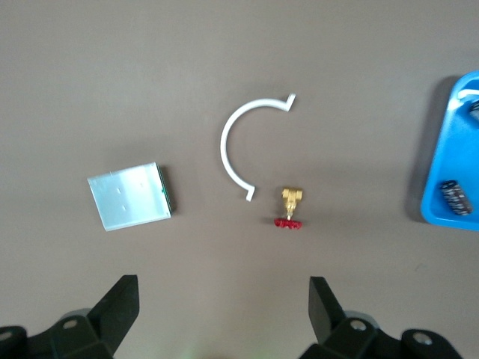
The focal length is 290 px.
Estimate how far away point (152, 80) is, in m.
0.513
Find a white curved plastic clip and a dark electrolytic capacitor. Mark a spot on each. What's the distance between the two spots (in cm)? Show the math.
White curved plastic clip: pixel (263, 102), depth: about 49.2 cm
Dark electrolytic capacitor: pixel (454, 196), depth: about 50.2 cm
Difference in the image plane: about 37.1 cm
Depth difference = 50.2 - 49.2 = 1.0 cm
Straight-line distance = sqrt(difference in the image plane^2 + depth difference^2) = sqrt(37.1^2 + 1.0^2) = 37.1 cm
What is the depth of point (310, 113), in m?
0.514
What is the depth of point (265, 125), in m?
0.521
